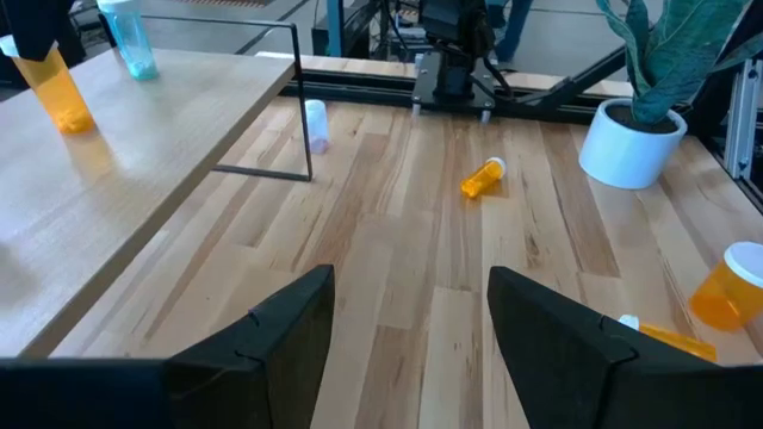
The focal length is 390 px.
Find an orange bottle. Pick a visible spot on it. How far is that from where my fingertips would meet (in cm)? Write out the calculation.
Where the fingertips would meet: at (419, 285), depth ≈ 11.0 cm
Orange bottle: at (45, 75), depth ≈ 25.3 cm
Ahead = object depth − fingertip depth = 25.3 − 11.0 = 14.3 cm
Right of the fingertips ≈ -23.4 cm
Down from the fingertips ≈ -11.3 cm
Total distance = √(ahead² + right² + down²) = √(14.3² + (-23.4)² + (-11.3)²) = 29.7 cm
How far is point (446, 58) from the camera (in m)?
0.574
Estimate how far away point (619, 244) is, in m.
0.406
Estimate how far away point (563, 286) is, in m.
0.365
